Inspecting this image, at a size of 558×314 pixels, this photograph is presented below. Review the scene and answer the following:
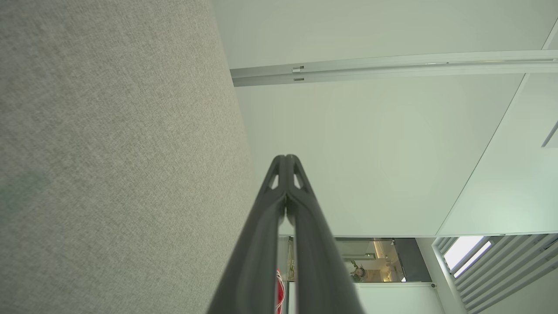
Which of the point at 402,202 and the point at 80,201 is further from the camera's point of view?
the point at 402,202

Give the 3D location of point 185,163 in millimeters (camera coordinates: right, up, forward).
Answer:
(-99, -15, 226)

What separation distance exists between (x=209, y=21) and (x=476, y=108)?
0.888 meters

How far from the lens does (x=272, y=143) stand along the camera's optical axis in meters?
0.877

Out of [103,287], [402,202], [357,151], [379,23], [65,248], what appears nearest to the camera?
[65,248]

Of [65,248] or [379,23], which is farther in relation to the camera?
[379,23]

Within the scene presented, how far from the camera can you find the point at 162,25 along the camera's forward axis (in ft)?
0.623

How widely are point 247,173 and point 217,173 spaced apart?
0.161 meters

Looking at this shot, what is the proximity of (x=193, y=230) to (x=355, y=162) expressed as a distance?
783 mm

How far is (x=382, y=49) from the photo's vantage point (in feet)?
2.047

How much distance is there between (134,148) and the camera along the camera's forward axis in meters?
0.161

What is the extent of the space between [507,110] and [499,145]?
15.9cm

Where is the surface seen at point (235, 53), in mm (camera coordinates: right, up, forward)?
(-137, 300, 665)

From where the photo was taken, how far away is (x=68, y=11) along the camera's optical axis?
0.113m

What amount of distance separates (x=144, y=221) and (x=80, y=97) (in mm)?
103

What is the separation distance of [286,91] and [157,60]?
0.582 metres

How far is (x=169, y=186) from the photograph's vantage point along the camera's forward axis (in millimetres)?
200

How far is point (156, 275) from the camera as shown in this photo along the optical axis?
0.606 ft

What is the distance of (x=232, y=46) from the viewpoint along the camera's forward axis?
65.4cm

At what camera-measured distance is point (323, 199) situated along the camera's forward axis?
1054mm

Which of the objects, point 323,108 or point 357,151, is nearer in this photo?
point 323,108

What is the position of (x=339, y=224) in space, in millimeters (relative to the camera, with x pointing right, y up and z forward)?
(337, -416, 1172)

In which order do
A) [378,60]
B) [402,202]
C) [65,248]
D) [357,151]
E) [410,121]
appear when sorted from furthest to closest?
[402,202] > [357,151] > [410,121] > [378,60] > [65,248]
